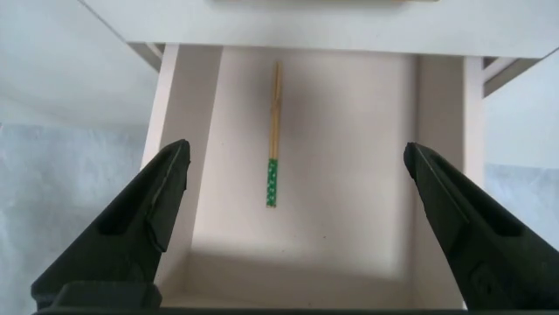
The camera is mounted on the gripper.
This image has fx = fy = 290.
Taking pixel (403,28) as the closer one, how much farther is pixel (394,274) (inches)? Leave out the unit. 6.1
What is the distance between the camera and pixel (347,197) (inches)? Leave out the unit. 16.4
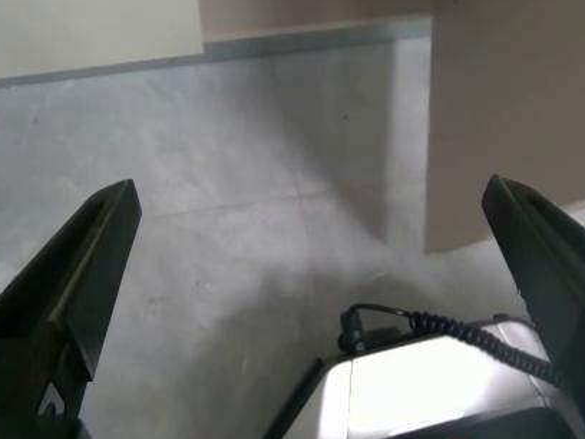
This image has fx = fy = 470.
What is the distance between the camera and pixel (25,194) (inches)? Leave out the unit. 28.9
